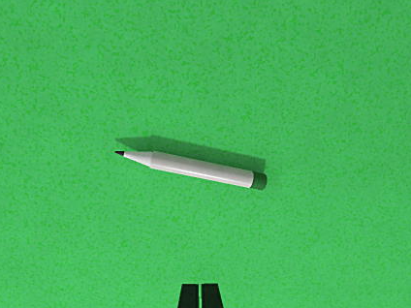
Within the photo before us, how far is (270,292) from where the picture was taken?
0.29m

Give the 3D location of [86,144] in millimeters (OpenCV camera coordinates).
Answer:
(-89, -7, 225)

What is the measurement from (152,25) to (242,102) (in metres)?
0.08

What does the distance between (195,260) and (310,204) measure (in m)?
0.11

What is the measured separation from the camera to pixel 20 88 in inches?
8.17

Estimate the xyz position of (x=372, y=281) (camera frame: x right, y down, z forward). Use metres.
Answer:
(0.163, 0.125, 0.299)

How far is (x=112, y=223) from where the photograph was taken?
25.0 centimetres

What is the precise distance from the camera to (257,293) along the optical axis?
29.2cm

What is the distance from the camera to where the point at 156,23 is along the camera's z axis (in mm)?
202

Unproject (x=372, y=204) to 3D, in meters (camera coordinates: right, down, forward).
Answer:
(0.145, 0.045, 0.268)

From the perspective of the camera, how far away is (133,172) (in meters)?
0.24

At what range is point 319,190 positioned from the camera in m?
0.26

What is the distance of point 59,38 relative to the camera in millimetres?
199

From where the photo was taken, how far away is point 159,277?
0.27 m
